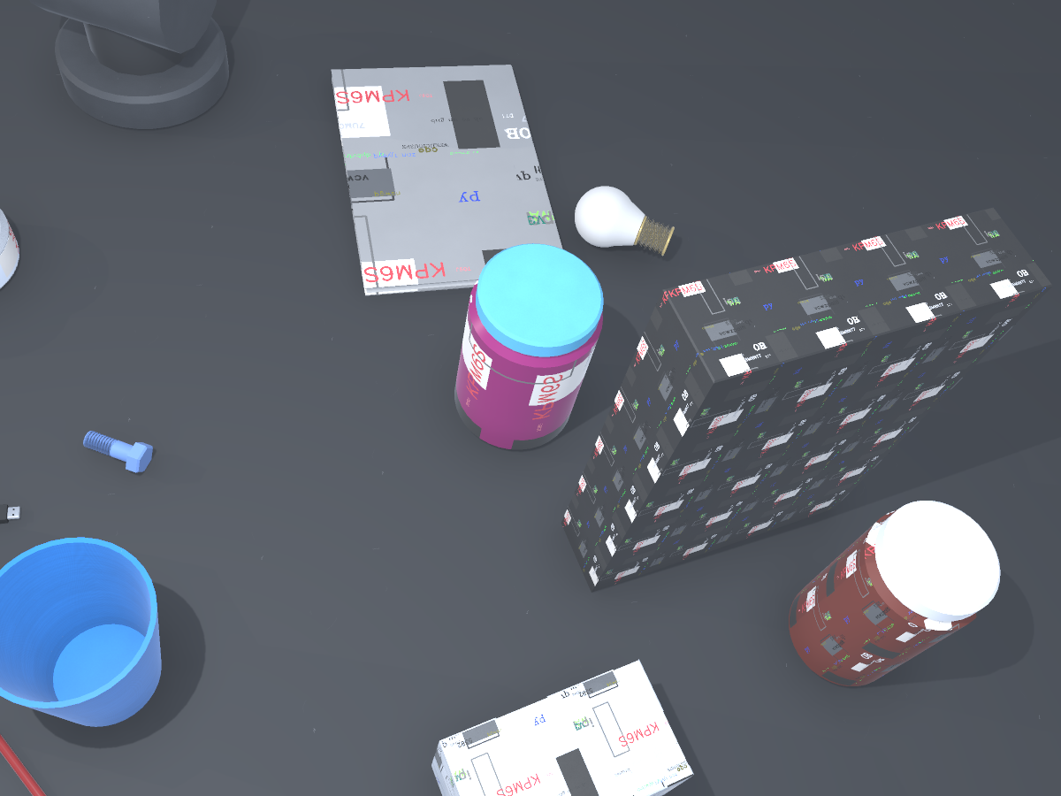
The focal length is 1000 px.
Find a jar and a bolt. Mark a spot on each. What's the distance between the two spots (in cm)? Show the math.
Jar: at (894, 593), depth ≈ 56.2 cm
Bolt: at (120, 450), depth ≈ 66.4 cm
Offset across the image ≈ 48.0 cm
Depth offset = 66.4 - 56.2 = 10.2 cm
Distance = √(offset across the image² + depth offset²) = √(48.0² + 10.2²) = 49.1 cm
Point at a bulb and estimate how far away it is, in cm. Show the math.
Position in the image: (617, 221)
Edges: (576, 205), (668, 242)
Span in the image = √((668 - 576)² + (242 - 205)²) = 99 px
True span ≈ 7.9 cm
Depth = focal length · true span / span in the image = 1000 · 7.9 / 99 = 79.8 cm
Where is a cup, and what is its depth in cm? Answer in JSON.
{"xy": [79, 631], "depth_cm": 61.0}
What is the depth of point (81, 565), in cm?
56.0
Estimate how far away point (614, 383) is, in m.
0.767
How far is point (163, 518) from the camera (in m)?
0.660
